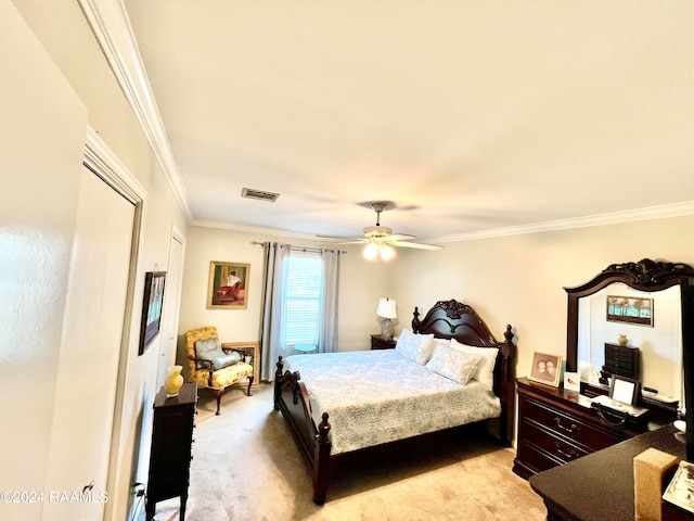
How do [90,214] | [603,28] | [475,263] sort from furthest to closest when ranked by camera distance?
[475,263]
[90,214]
[603,28]

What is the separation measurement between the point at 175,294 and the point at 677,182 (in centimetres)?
454

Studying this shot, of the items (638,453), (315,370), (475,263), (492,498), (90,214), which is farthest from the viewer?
(475,263)

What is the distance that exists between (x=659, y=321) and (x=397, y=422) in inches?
90.5

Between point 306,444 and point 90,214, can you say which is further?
point 306,444

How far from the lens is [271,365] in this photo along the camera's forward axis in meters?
4.60

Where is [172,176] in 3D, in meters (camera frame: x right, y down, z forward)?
(-1.33, -0.64, 2.20)

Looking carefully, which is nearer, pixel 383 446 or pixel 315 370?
pixel 383 446

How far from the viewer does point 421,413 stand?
275cm

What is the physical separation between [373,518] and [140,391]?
1.89m

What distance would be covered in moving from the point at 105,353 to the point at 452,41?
183 centimetres

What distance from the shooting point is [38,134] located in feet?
1.62

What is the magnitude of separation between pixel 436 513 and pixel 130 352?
2.43 m

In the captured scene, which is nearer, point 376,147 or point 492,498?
point 376,147

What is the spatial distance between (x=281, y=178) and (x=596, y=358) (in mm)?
3207

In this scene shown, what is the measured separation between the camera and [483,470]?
2.76 m

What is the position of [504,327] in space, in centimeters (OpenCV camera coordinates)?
(192, 81, 350)

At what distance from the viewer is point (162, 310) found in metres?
2.46

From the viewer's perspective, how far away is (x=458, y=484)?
2539 mm

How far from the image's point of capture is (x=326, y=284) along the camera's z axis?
5082 mm

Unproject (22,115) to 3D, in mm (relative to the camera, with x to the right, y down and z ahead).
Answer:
(-510, -227, 452)

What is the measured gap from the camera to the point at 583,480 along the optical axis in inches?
43.6

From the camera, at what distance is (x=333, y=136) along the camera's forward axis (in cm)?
152
